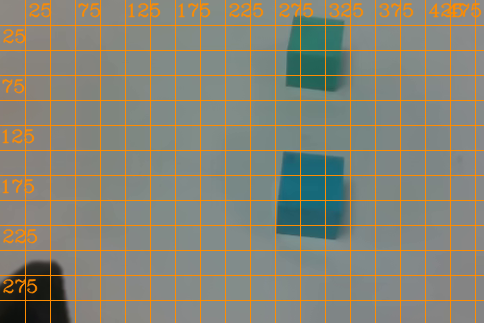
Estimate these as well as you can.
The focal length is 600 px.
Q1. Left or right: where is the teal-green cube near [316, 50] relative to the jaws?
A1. Right

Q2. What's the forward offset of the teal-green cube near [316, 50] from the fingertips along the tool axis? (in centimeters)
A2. Around 35.3 cm

